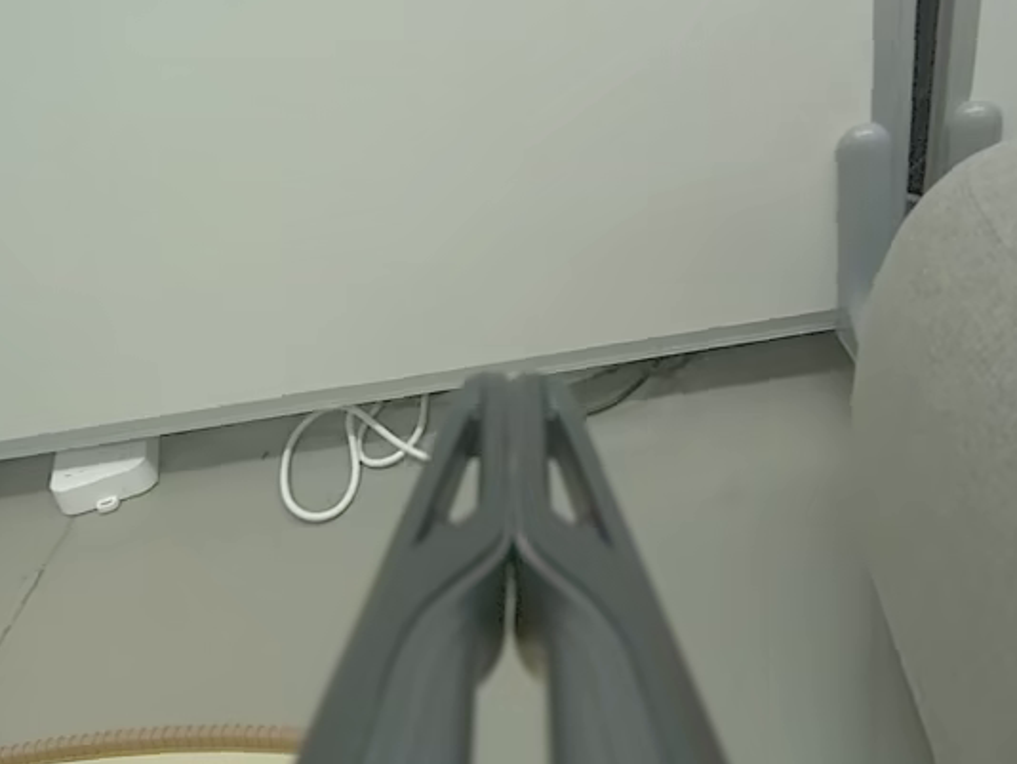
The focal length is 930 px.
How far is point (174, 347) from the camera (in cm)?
79.3
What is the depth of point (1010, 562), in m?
0.314
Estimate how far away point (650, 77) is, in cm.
66.6
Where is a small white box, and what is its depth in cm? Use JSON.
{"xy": [107, 471], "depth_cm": 87.2}
